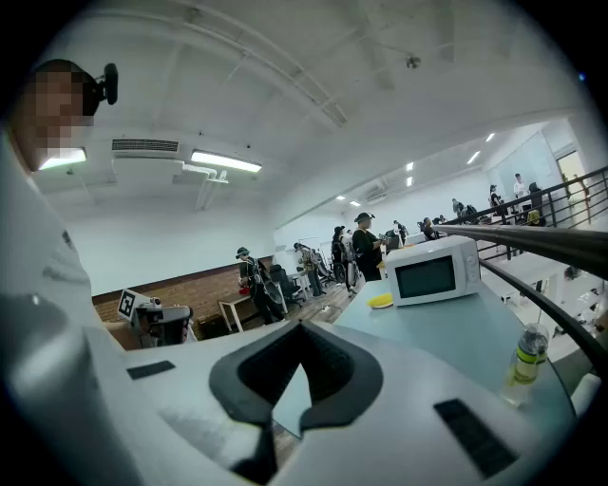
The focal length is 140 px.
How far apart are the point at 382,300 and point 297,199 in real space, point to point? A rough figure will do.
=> roughly 3.0 m
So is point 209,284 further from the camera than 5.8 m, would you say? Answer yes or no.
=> no
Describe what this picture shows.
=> A fisheye view over a gripper shows a large white room with a microwave and a bottle on a table, and several people standing and working in the background.
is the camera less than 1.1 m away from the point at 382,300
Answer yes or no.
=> yes
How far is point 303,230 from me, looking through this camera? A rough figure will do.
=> roughly 5.1 m
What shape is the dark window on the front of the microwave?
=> The dark window is roughly rectangular.
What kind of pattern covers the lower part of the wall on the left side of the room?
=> It has a brown brick pattern.
